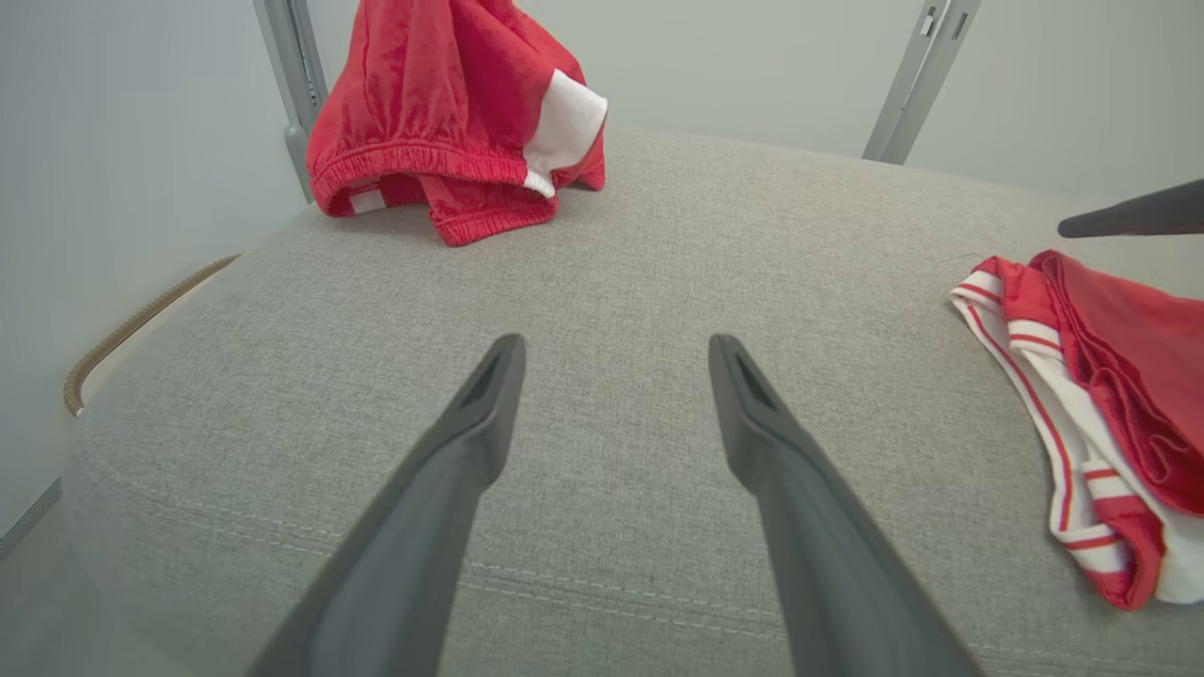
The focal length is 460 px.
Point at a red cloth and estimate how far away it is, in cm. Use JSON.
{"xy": [462, 116], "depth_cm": 26.3}
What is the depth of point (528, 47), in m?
0.25
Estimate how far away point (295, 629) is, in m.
0.05
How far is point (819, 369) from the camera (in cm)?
23.5
